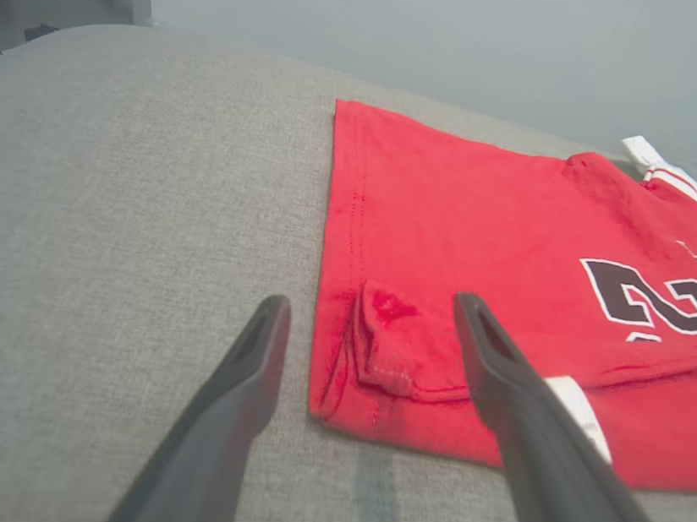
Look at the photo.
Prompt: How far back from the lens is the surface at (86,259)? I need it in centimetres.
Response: around 16.5 centimetres

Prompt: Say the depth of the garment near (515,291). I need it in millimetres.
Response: around 192 millimetres

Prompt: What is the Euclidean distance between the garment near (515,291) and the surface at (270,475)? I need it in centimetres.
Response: around 13.4 centimetres

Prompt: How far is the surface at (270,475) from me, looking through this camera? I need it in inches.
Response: around 4.9 inches

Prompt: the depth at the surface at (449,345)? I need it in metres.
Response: around 0.153 metres

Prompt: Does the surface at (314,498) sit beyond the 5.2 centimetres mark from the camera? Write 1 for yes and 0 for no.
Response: 1

